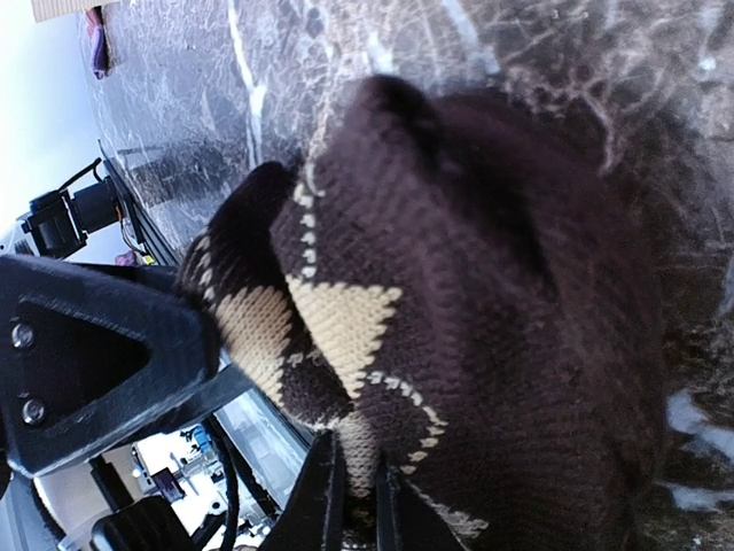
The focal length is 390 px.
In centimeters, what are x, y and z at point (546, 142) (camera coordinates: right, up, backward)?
(2.3, 1.6, -4.3)

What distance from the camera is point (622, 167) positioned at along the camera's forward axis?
36 millimetres

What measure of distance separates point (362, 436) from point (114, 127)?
0.41 meters

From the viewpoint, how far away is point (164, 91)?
151mm

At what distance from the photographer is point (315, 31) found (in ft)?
0.21

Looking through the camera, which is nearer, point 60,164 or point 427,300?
point 427,300

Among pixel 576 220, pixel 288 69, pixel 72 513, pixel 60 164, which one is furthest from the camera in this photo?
pixel 60 164

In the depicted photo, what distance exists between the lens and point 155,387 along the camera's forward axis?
0.08 m

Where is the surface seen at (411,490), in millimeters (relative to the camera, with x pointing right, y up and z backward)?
(8, -30, -50)

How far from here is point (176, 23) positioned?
0.368ft

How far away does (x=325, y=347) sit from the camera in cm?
6.8

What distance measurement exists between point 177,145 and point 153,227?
0.666 ft

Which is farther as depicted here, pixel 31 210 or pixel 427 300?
pixel 31 210

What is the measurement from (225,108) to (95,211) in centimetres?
44.9

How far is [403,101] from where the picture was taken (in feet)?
0.17

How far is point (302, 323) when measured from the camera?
76mm

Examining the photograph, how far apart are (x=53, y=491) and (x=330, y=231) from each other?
5.50 inches
